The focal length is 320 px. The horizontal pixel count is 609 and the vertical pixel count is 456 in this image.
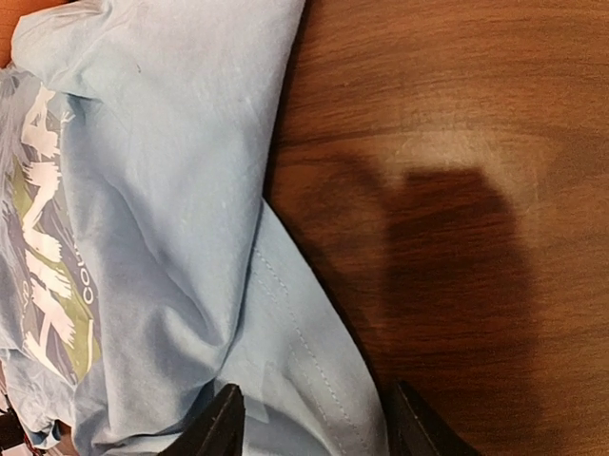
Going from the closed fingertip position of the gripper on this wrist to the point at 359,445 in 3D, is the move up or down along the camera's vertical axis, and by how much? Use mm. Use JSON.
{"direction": "down", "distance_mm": 20}

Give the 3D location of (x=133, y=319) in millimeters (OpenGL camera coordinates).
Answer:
(-62, -33, -99)

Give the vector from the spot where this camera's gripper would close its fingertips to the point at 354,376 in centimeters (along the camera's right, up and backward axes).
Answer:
(1.3, 0.7, -0.2)

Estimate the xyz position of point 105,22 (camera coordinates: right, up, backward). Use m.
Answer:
(-0.136, 0.136, -0.155)

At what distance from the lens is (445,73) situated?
0.08 metres

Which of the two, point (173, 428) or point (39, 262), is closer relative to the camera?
point (173, 428)

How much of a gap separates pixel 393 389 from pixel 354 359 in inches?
0.70

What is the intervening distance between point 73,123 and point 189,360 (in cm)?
15.0

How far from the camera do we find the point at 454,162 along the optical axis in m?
0.09

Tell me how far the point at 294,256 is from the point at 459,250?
51mm

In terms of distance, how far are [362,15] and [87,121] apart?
16.7 centimetres

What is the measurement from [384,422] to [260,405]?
0.156 ft

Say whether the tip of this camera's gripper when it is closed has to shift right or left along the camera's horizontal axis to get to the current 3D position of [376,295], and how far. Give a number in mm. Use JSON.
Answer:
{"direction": "right", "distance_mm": 19}

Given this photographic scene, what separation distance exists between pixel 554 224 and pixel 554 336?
34 millimetres

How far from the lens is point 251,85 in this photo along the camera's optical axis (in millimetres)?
96

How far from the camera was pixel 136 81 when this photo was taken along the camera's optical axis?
0.376ft

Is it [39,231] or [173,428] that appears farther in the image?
[39,231]

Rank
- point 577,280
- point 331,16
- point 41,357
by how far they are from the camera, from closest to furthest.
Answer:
point 577,280 → point 331,16 → point 41,357

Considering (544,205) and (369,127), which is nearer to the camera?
(544,205)

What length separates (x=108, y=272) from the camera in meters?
0.10

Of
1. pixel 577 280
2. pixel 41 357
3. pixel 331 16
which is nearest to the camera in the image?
pixel 577 280

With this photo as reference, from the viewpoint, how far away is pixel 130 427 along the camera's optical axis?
0.09m

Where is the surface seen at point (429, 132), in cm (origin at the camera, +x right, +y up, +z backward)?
(3.5, 2.8, -8.8)

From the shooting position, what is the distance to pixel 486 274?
8.3 centimetres

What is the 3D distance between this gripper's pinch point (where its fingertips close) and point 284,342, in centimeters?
2.1

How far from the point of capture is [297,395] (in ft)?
0.33

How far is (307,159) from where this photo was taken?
0.341 feet
